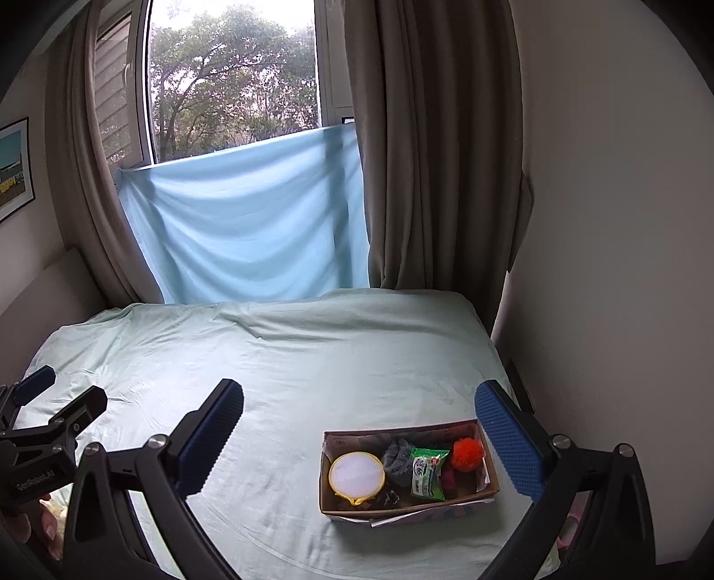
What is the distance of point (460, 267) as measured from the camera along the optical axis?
3.363 ft

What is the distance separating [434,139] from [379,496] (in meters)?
0.957

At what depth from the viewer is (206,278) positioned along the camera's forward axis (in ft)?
3.990

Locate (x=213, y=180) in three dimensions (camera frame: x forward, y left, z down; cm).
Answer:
(95.5, 60.8, -52.2)

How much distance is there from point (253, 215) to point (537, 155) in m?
1.086

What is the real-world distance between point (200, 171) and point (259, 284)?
1.986 ft

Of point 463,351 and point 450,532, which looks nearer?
point 450,532

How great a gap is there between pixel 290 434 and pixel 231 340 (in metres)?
0.430

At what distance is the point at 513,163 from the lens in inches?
27.52

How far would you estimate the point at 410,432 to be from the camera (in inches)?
19.20

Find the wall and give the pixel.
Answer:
(603, 223)

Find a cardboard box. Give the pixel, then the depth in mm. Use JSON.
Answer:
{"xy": [333, 446], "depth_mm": 494}

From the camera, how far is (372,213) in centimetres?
85.8

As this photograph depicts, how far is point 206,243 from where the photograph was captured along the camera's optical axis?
111.7cm

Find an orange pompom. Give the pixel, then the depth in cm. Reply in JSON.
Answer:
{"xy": [467, 453], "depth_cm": 43.0}

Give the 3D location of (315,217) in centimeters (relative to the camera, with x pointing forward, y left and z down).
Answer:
(107.7, 17.6, -35.4)

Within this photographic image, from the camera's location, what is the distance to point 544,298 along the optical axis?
27.76 inches

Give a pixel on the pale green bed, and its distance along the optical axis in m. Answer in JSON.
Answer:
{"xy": [313, 357], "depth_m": 0.791}

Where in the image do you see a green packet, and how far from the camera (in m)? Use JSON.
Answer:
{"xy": [427, 473], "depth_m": 0.408}

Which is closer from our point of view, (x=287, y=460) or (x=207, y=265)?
(x=287, y=460)

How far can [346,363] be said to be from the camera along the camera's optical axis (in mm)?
761

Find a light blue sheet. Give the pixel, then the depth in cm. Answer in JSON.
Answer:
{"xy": [250, 214], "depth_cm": 105.4}

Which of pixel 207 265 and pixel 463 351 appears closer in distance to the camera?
pixel 463 351
